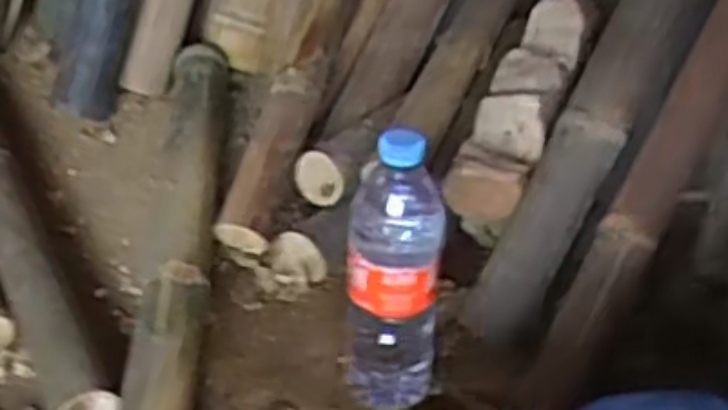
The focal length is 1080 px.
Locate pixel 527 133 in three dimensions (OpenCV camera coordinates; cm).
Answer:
(14.7, -6.4, 97.7)

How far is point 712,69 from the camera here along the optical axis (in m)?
0.897

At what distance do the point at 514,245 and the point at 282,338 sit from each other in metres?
0.219

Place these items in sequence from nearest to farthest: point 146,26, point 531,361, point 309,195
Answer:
point 531,361 < point 309,195 < point 146,26

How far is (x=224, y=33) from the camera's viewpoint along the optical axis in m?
1.255

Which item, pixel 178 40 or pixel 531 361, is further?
pixel 178 40

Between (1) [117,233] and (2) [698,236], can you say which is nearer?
(2) [698,236]

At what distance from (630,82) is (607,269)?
0.153m

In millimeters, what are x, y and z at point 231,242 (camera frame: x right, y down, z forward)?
(-122, 35, 1002)

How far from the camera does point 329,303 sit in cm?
95.7

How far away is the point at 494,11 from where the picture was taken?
116.5cm

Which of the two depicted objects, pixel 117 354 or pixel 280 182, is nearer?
pixel 117 354

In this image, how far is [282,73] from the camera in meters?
1.073

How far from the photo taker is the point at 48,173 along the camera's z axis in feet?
3.742

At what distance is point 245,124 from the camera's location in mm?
1263

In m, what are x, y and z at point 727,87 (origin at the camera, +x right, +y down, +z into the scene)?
(0.304, -0.098, 0.907)

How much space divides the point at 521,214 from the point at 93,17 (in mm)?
547

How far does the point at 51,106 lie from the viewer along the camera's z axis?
1.212 m

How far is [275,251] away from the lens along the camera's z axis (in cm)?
100.1

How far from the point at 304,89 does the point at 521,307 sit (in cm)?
33.1

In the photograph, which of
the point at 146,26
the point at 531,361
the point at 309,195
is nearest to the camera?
the point at 531,361

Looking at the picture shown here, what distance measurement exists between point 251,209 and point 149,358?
0.746 ft

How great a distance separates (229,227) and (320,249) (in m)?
0.087
